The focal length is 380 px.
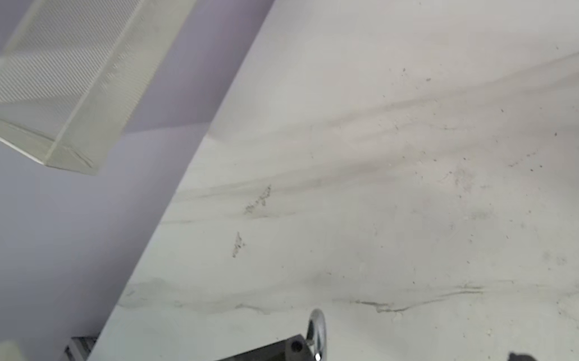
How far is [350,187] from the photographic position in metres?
0.391

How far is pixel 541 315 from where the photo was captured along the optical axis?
0.240 metres

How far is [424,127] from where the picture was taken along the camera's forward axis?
1.156ft

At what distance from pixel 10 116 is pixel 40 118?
0.080ft

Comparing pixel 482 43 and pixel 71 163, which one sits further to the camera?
pixel 71 163

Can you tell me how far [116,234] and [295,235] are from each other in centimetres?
32.8

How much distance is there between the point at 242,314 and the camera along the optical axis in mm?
434

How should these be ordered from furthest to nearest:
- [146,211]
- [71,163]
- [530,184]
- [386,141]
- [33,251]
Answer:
1. [146,211]
2. [33,251]
3. [71,163]
4. [386,141]
5. [530,184]

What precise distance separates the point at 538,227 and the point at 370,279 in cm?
14.9

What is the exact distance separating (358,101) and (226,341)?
284 millimetres

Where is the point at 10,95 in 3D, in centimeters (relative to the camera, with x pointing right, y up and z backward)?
(-29.2, 8.9, -48.2)

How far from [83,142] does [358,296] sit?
11.95 inches

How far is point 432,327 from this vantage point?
0.290 m

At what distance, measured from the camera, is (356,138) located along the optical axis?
405mm

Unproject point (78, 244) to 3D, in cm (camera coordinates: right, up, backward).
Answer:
(-28.1, -8.0, -60.5)

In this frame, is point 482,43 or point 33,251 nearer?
point 482,43

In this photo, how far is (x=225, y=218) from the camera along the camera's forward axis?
507 millimetres

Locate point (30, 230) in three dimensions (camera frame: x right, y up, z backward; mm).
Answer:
(-318, -57, -568)

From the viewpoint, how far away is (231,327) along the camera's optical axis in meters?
0.438

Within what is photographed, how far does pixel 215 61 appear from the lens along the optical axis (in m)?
0.633

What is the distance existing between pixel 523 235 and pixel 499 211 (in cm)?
2.6

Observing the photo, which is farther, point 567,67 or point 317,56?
point 317,56

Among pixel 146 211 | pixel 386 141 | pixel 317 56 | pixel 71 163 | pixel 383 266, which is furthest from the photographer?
pixel 146 211
